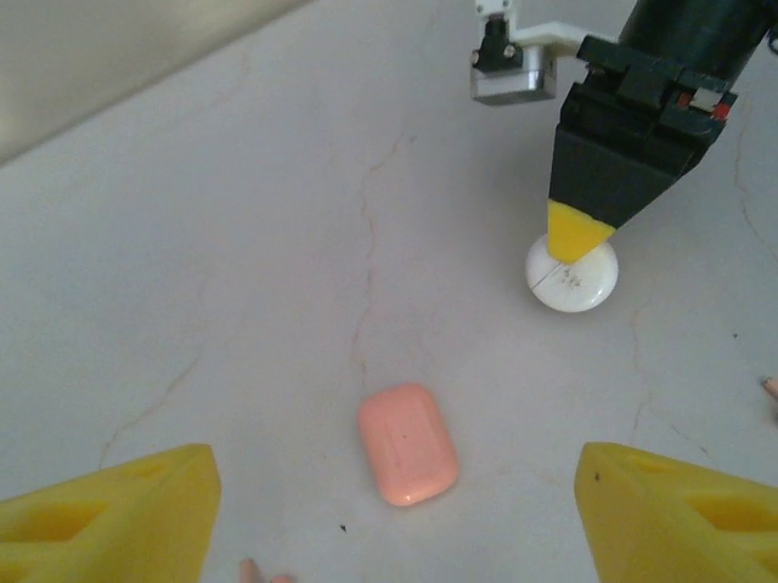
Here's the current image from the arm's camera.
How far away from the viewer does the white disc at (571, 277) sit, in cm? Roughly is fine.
26 centimeters.
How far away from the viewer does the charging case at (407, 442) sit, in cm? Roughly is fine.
25 centimeters.
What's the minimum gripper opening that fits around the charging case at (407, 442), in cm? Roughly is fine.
4 centimeters.
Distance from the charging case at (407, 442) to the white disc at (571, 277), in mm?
126 millimeters.
